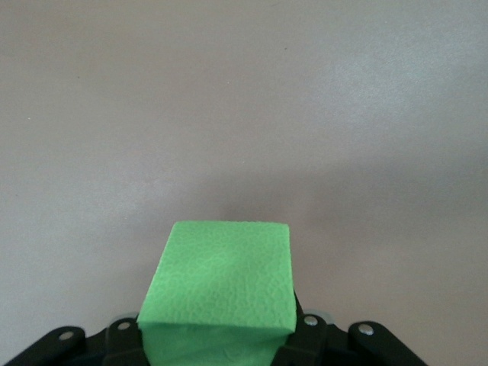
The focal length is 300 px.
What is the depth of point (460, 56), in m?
0.242
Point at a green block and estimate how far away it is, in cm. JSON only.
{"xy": [219, 306], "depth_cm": 10.6}
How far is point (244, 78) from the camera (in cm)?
27.8
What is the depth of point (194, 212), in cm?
30.7
